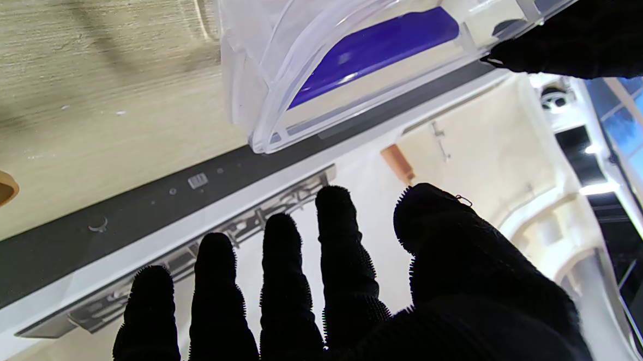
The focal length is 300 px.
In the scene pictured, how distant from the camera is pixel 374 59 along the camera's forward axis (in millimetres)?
200

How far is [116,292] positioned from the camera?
1.166 ft

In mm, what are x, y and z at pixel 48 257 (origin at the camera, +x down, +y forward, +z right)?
(93, 335, -326)

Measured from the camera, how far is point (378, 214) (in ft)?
2.040

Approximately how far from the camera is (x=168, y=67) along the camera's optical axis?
0.166 metres

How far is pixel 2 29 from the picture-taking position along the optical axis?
9.4cm

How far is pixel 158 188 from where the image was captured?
16.49 inches

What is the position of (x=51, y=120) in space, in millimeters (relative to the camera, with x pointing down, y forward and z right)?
(-34, 156, -151)

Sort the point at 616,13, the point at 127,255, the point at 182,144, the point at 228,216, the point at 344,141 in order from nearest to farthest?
the point at 616,13
the point at 182,144
the point at 127,255
the point at 228,216
the point at 344,141

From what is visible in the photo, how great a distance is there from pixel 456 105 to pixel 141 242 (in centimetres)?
76.8

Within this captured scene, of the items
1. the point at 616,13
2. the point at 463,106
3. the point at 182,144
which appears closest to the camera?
the point at 616,13

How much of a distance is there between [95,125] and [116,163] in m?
0.099

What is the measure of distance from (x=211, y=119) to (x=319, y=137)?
0.319 metres

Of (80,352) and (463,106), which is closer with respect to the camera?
(80,352)

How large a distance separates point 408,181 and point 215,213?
440mm

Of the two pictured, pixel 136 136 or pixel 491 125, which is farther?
pixel 491 125

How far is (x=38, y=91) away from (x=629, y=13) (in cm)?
33.0

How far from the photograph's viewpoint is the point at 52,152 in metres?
0.188

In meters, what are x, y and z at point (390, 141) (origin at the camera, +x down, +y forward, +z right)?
(-0.087, 0.682, 0.153)

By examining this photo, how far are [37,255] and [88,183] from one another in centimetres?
14.3

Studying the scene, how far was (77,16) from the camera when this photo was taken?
0.105 m

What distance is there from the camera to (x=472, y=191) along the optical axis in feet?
2.552

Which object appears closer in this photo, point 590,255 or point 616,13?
point 616,13
